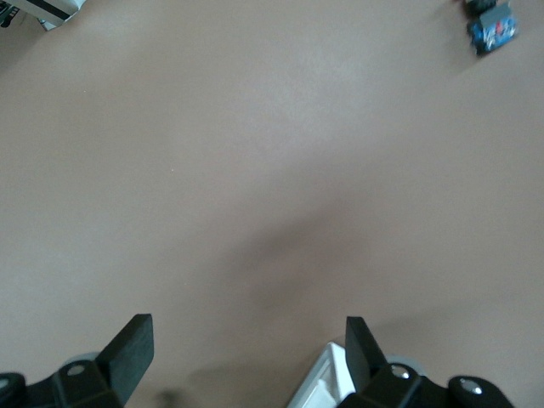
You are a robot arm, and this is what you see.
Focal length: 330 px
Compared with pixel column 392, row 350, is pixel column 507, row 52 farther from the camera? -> no
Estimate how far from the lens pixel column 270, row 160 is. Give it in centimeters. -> about 44.1 cm
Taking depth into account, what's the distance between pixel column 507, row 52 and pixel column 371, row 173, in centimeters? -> about 21.5 cm
